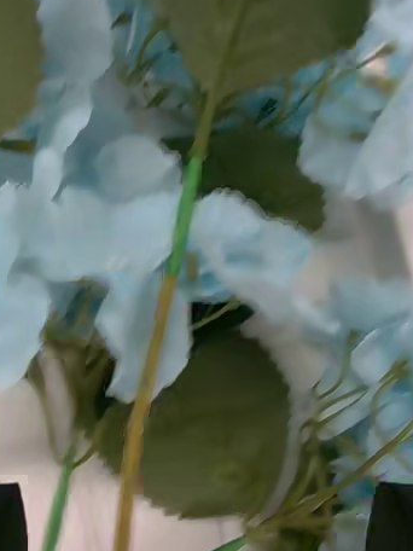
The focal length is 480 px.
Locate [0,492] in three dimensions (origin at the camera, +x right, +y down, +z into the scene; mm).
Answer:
(-47, 50, 109)

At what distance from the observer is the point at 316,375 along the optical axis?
23.7 centimetres

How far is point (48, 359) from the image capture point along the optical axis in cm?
22.7

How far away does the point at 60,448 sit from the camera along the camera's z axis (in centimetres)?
22.4

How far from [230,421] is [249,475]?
0.024m

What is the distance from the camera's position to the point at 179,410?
0.201m

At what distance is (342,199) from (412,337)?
96 mm

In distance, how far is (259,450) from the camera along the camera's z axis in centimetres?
20.4

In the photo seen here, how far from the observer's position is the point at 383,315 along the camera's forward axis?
0.193m

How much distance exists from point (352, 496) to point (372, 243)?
0.122 m

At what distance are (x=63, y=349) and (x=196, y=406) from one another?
7.0cm

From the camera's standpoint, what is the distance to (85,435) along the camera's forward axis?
222 millimetres

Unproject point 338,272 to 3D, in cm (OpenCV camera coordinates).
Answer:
(6.9, -0.2, 25.0)

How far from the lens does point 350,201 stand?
10.01 inches

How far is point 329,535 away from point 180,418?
8.7cm

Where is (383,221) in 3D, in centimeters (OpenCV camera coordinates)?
(9.0, -2.7, 24.1)

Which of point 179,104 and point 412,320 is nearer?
point 412,320

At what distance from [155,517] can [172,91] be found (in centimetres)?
21.6

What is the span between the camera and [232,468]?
0.200m
